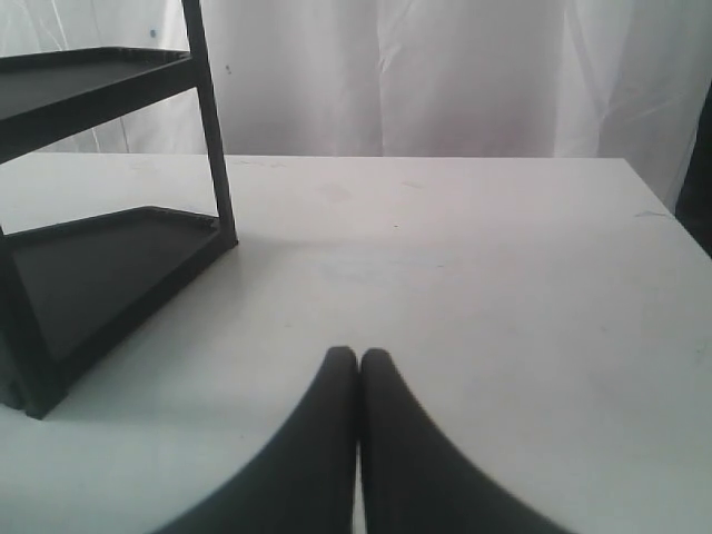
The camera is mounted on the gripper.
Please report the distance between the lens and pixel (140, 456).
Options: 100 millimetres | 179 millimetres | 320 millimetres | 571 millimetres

320 millimetres

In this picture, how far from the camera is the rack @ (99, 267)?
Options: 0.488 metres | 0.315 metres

0.488 metres

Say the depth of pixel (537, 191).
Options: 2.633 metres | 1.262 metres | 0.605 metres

0.605 metres

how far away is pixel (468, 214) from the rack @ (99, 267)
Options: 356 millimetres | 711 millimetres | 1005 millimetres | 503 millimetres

356 millimetres

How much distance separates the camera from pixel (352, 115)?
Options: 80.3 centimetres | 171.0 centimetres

80.3 centimetres

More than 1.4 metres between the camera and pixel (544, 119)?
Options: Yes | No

No

